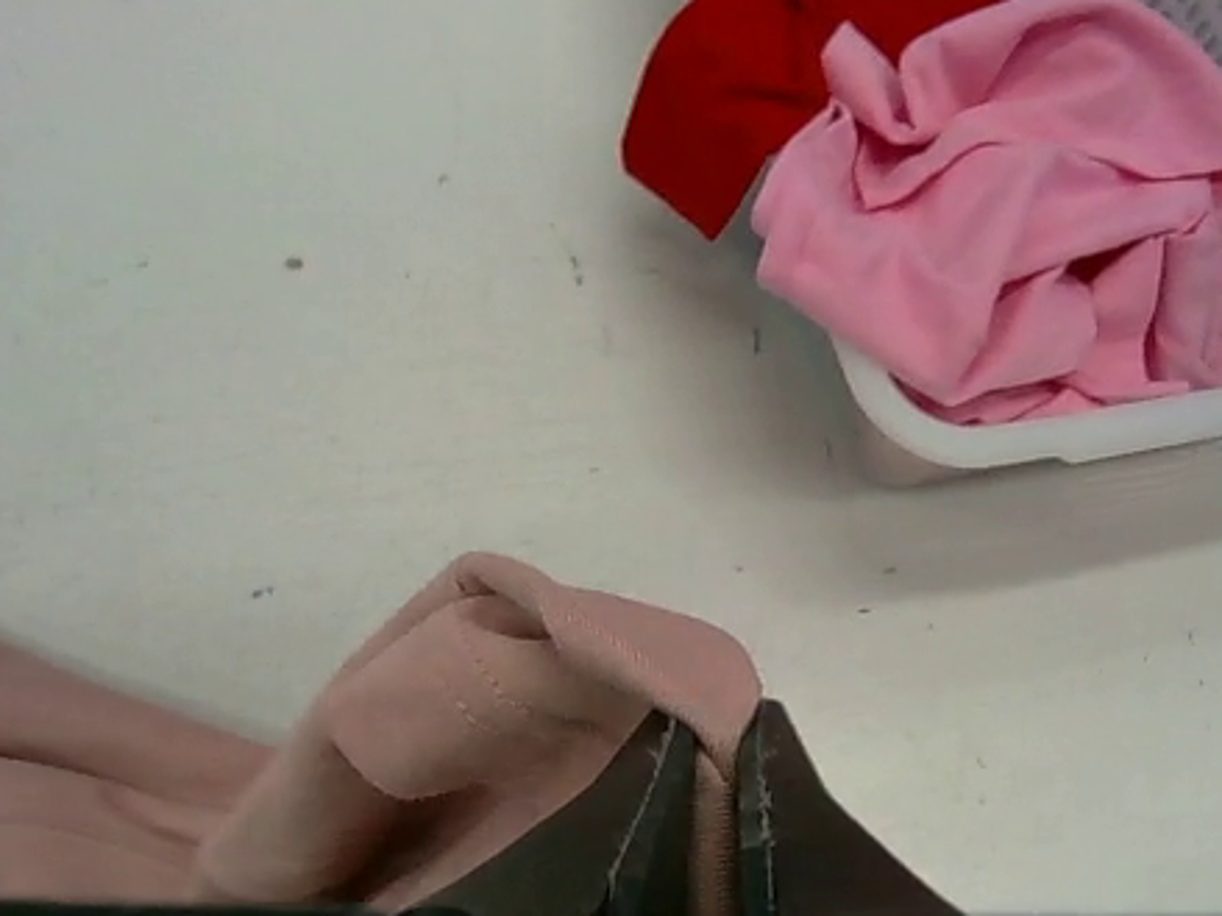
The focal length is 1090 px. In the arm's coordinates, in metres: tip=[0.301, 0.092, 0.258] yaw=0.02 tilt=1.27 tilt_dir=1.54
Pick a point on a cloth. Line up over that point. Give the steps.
Cloth: pixel (1048, 215)
Going straight down, the gripper lands at: (720, 728)
Error right in the picture ≈ 0.122 m
Error up in the picture ≈ 0.219 m
Picture right, in the arm's axes = (cos(yaw), sin(yaw)) = (cos(0.02), sin(0.02)) = (1.000, 0.020)
Picture up, in the arm's axes = (-sin(yaw), cos(yaw)) = (-0.020, 1.000)
Move = error right * picture right + error up * picture up = 0.122 * (1.000, 0.020) + 0.219 * (-0.020, 1.000) = (0.118, 0.221) m
New position = tip + move = (0.301, 0.092) + (0.118, 0.221) = (0.419, 0.313) m
Distance to move = sqrt(0.118^2 + 0.221^2) = 0.251 m
Lined up already (within 0.02 m)? 0.251 >= 0.02, so no
